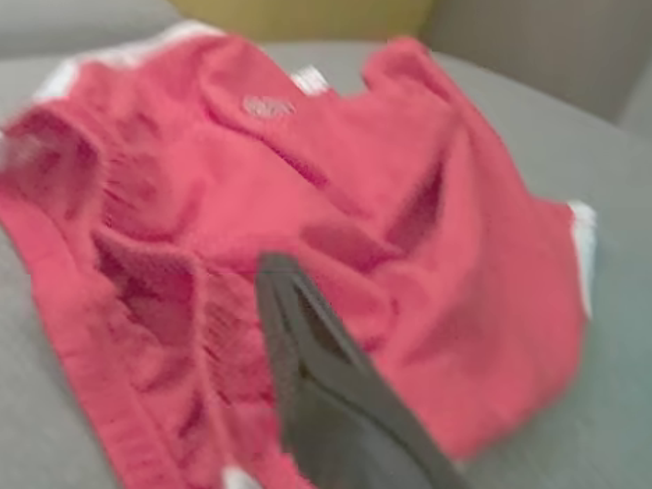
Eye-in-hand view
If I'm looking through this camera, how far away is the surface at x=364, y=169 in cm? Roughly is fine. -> 29
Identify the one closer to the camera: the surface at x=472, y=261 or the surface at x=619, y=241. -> surface at x=472, y=261
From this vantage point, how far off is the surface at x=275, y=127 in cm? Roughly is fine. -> 30
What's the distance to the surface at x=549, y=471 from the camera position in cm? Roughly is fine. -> 24
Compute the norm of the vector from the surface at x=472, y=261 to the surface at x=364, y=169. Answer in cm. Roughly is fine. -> 6
